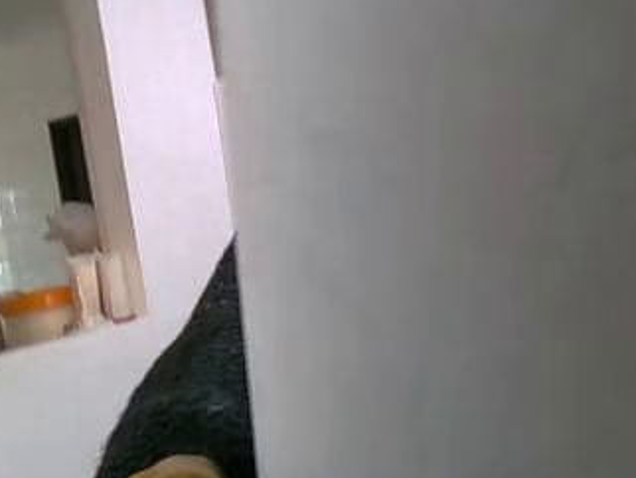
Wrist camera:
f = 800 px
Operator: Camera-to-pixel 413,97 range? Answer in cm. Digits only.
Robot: 5.1
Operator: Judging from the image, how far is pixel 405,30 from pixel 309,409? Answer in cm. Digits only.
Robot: 3.1
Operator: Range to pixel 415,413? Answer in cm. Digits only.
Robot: 6.0
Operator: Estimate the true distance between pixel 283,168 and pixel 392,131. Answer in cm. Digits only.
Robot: 1.0
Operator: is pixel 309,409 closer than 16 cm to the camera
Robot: yes
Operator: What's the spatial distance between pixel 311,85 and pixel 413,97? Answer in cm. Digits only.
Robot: 0.8
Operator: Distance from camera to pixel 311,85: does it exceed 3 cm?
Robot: yes
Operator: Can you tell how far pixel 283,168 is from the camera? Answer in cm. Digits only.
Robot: 5.8
